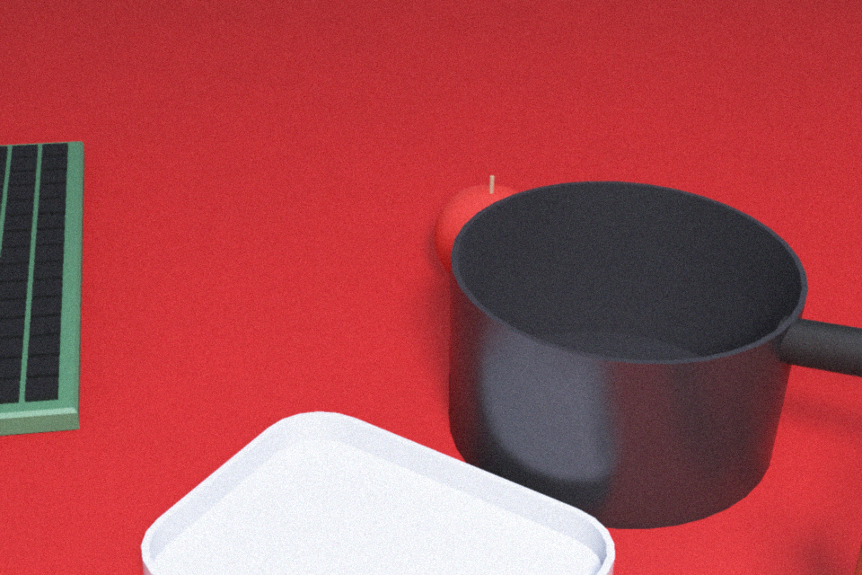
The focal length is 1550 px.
* **the pot near (630,305) depth estimate:** 33.4 in
* **farther one between the point at (465,206) and the point at (701,188):** the point at (701,188)
* **Euclidean the pot near (630,305)–the point at (701,188):** 7.7 in
* **the point at (696,544) vs the point at (201,164) closest:** the point at (696,544)
* **depth of the point at (796,242):** 37.8 in
* **the point at (282,487) distance to camera:** 29.0 in
* **distance between the point at (465,206) and the point at (201,164):** 9.0 in
* **the point at (604,201) depth from viewpoint:** 32.2 in
